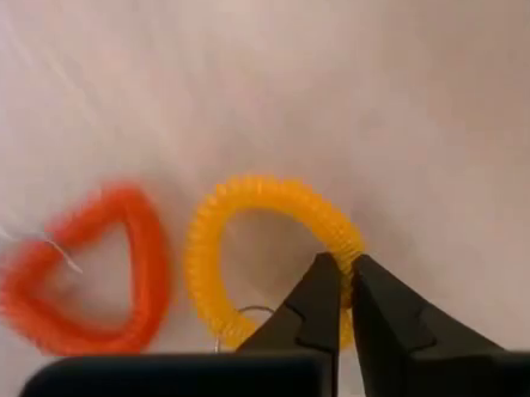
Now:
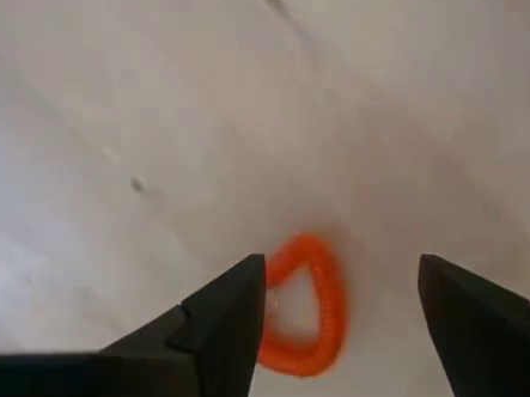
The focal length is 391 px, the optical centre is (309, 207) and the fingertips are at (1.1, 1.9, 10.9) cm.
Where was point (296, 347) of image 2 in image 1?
[93, 326]
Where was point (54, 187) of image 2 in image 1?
out of view
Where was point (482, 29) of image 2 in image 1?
out of view
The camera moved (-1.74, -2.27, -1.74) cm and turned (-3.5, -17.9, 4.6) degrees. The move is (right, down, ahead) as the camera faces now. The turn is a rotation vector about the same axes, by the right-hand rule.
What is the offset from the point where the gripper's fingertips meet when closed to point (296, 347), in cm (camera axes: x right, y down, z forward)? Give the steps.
Match in image 1: (93, 326)
Lens distortion: small
Without the rotation = (93, 326) rotated by (3.5, 17.9, -4.6) degrees = (243, 300)
Parallax in x = 243 - 296 = -53 px
Pixels from centre = 243 - 309 = -66 px
Depth = (focal length · move right - pixels from centre · move ahead) / parallax = (391 · (-1.74) - (-66) · (-1.74)) / (-53) = (-680.34 - 114.84) / (-53) = -795.18 / (-53) = 15.0 cm
Right of the camera = (x - centre x) · depth / focal length = (296 - 309) · 15.0 / 391 = -0.5 cm
Down from the camera = (y - centre y) · depth / focal length = (347 - 207) · 15.0 / 391 = 5.4 cm
From the fingertips = (right, down, depth) - fingertips = (-0.5, 5.4, 15.0) - (1.1, 1.9, 10.9) = (-1.6, 3.5, 4.1) cm
Would closing now pinch that exact spot? no
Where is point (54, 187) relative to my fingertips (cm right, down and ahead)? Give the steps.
Match in image 1: out of view, so can't triangulate
Depth by eye ≈ 16.2 cm
Right of the camera ≈ -10.7 cm
Down from the camera ≈ -0.9 cm
From the fingertips = (right, down, depth) - fingertips = (-10.7, -0.9, 16.2) - (1.1, 1.9, 10.9) = (-11.8, -2.8, 5.3) cm
Would closing now pinch that exact spot? no
